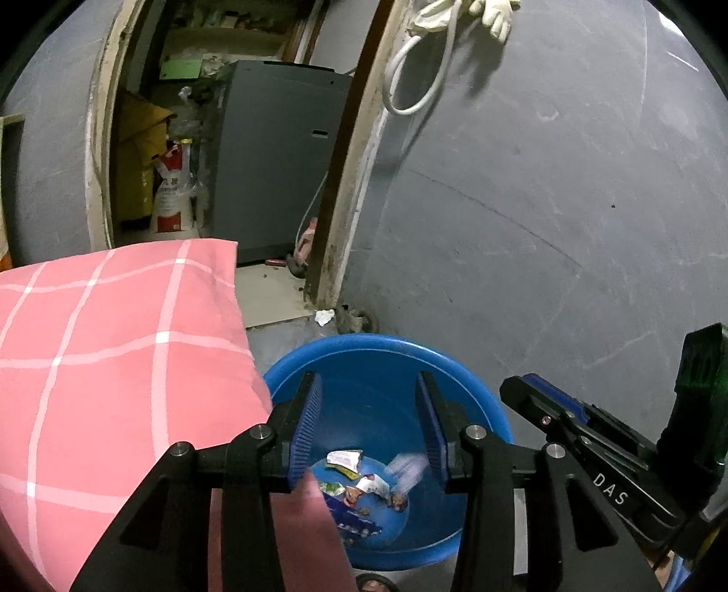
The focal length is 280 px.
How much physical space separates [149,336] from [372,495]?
433 mm

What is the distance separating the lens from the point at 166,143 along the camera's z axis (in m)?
0.98

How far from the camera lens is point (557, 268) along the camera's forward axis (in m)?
0.47

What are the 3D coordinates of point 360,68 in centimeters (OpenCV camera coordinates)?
(-1.7, -71.3, 61.3)

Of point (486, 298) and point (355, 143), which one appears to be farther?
point (355, 143)

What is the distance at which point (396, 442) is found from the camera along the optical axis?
429 millimetres

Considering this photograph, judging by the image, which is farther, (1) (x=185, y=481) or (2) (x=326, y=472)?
(2) (x=326, y=472)

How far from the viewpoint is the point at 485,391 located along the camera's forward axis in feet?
0.98

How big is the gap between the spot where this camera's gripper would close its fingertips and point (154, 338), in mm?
135

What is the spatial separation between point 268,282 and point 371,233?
0.49 m

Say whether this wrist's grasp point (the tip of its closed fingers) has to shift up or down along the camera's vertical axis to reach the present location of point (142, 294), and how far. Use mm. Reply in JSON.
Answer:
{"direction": "up", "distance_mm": 44}

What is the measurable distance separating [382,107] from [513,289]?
593 mm

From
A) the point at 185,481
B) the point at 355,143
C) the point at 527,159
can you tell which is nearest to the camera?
the point at 185,481

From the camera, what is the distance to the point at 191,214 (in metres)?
1.28

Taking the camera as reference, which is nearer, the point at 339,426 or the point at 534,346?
the point at 339,426

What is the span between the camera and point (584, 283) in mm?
424

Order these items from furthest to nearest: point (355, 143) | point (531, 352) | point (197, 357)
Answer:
point (355, 143), point (531, 352), point (197, 357)

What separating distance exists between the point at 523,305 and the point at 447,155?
1.384ft

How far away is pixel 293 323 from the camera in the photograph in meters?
0.96

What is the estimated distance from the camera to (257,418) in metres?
0.13

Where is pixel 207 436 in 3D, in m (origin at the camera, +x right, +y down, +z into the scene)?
(-0.077, 0.063, 0.110)

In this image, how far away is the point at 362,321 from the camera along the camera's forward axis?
971 mm

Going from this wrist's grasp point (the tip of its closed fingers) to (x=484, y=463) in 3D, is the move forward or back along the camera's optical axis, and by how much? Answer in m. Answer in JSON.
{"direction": "back", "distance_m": 0.070}

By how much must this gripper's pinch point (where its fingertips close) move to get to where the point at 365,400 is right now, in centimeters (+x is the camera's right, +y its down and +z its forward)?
(-0.1, 10.2, 26.1)

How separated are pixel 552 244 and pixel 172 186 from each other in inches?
63.23

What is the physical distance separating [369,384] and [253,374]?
0.24 metres

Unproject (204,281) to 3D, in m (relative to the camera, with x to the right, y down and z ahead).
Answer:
(-0.138, -0.021, 0.209)
